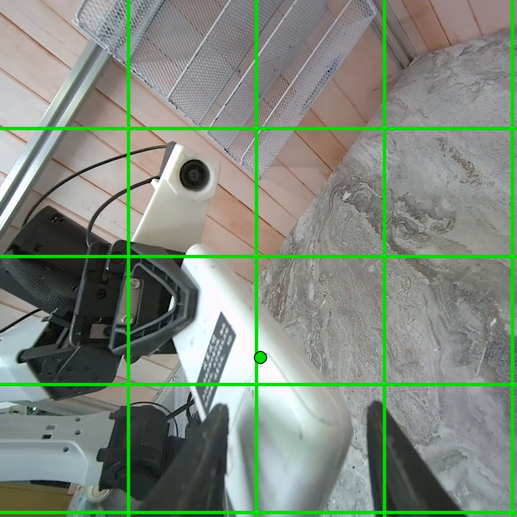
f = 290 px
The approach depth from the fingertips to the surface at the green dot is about 0.4 in.
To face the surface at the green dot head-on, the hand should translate 0.4 in left and 0.6 in up.
